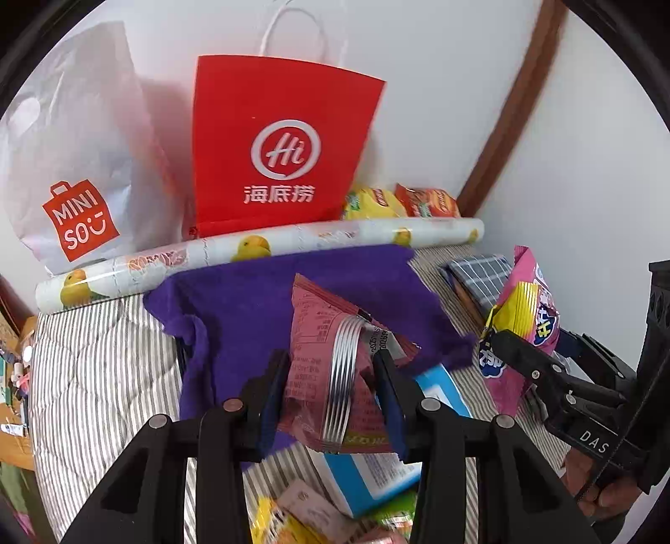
i need the depth for the point at column 497, row 339
Reply in plain English.
Measured from the camera, the point at column 497, row 339 is 13.2 cm away.
What's the depth to the point at column 305, row 347? Reply in plain English.
The camera depth at the point at column 305, row 347 is 10.5 cm.
Report the depth value at the point at column 323, row 298. Reply in plain English.
The estimated depth of the point at column 323, row 298 from the camera is 13.1 cm.
